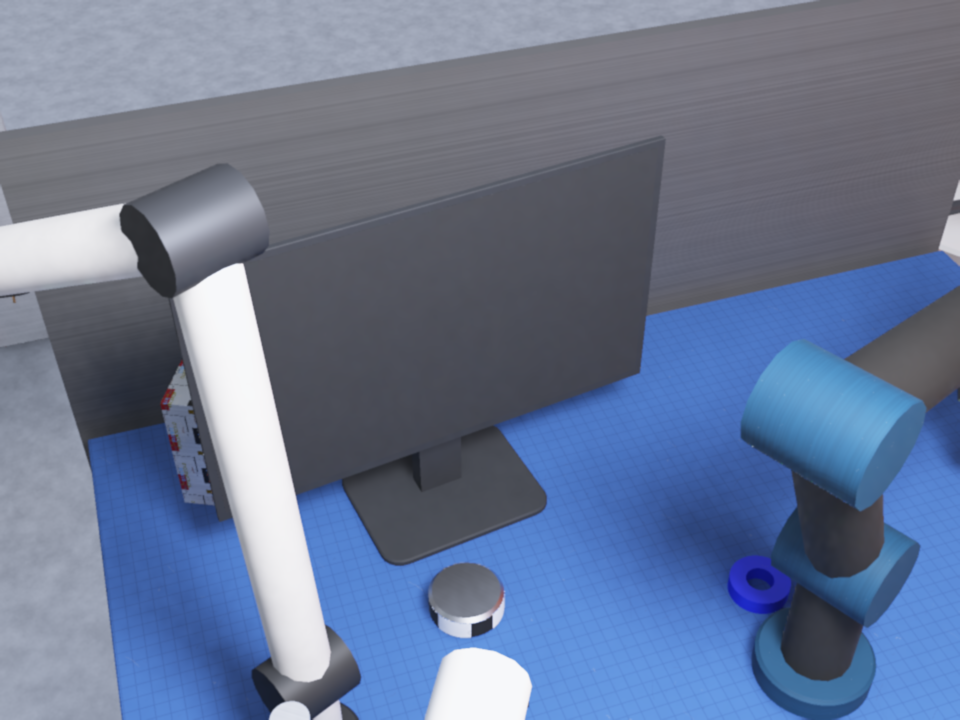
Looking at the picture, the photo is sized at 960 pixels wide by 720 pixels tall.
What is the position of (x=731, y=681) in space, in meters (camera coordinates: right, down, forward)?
(0.269, 0.344, 1.285)

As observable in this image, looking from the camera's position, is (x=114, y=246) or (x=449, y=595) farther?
(x=449, y=595)

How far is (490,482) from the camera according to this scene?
1.492m

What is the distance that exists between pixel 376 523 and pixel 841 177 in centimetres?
84.5

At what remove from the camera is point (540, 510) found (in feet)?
4.795

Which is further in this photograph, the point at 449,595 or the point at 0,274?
the point at 449,595

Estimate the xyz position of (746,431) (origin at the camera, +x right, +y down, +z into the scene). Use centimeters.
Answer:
(21.0, 5.6, 94.6)

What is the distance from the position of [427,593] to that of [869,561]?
507 mm

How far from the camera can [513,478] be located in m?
1.497

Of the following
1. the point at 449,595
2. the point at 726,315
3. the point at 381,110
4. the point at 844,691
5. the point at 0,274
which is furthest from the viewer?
the point at 726,315

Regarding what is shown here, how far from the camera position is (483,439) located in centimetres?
154.9

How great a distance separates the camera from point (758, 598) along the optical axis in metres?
1.344

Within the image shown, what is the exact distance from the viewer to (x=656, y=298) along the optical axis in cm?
176.8

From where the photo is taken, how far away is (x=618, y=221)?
4.395ft

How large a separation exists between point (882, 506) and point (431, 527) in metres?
0.571

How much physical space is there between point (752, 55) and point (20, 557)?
6.308ft

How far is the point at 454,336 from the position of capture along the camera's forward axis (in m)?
1.330
